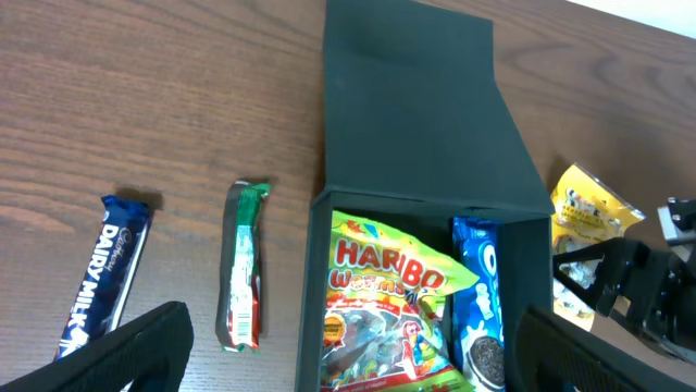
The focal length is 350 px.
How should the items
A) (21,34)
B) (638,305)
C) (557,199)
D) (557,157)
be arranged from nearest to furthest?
(638,305)
(21,34)
(557,199)
(557,157)

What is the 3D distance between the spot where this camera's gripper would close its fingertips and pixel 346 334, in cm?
22.2

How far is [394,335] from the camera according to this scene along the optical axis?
1.006ft

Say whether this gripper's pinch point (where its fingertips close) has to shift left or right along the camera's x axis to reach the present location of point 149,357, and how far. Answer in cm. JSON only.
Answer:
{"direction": "left", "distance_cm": 4.4}

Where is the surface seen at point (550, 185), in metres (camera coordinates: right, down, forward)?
(0.231, -0.012, 0.405)

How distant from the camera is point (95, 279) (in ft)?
0.830

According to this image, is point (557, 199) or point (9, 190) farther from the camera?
point (557, 199)

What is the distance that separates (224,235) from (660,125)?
56.1cm

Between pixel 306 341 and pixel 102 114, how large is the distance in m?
0.257

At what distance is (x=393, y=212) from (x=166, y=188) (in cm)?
20.0

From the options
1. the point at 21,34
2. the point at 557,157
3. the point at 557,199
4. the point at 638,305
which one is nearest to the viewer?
the point at 638,305

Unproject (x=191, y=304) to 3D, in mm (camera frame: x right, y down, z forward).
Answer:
(-132, 90, 292)

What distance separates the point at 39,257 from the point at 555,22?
59.6cm

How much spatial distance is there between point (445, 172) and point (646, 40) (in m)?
0.430

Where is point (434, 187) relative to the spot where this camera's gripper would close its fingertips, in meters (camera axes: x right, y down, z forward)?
(0.067, -0.040, 0.183)

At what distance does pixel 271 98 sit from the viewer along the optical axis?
0.337 m

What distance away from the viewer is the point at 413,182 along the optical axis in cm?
27.6

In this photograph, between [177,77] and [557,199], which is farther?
[557,199]

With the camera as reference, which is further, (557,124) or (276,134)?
(557,124)

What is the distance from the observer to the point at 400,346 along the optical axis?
1.006ft

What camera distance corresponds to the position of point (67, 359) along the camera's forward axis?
6.3 centimetres

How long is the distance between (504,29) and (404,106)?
0.200m

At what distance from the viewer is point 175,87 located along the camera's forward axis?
316 millimetres

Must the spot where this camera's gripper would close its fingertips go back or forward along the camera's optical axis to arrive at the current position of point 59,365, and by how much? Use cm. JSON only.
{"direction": "back", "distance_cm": 3.4}

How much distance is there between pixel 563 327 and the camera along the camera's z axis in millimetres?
76

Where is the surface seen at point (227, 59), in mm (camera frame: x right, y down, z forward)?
(-116, -129, 332)

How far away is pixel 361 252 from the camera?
311mm
